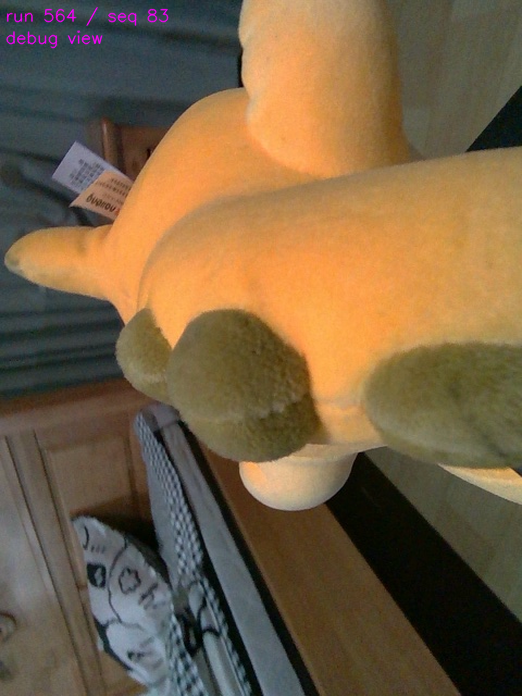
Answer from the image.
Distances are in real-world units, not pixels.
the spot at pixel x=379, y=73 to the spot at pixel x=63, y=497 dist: 47.2 in.
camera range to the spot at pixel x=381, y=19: 3.9 in.
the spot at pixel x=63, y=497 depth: 42.5 in.
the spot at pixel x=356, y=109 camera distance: 3.9 in.
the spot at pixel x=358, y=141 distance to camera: 4.0 in.
